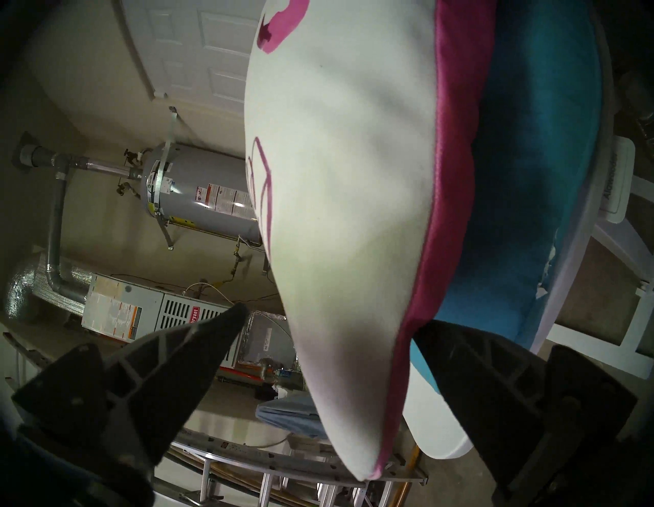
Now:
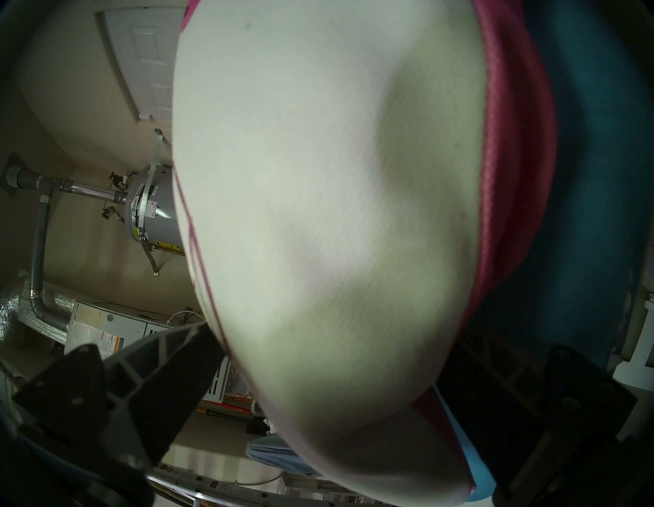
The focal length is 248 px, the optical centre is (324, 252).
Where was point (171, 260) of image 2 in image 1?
[185, 235]
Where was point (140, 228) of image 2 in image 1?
[156, 204]
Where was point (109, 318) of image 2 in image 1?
[127, 289]
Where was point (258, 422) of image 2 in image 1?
[266, 388]
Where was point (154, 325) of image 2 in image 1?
[171, 295]
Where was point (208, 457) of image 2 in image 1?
[219, 420]
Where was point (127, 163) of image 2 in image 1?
[141, 140]
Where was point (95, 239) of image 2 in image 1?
[110, 215]
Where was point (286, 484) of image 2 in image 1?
[291, 446]
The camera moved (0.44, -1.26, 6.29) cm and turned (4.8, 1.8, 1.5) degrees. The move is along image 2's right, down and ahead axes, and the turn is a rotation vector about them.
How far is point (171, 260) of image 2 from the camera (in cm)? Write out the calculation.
Match in image 1: (185, 235)
Lens distortion: too large to triangulate
Depth ~ 204.0 cm
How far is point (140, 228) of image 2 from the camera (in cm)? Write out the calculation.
Match in image 1: (156, 204)
Lens distortion: too large to triangulate
Depth ~ 162.6 cm
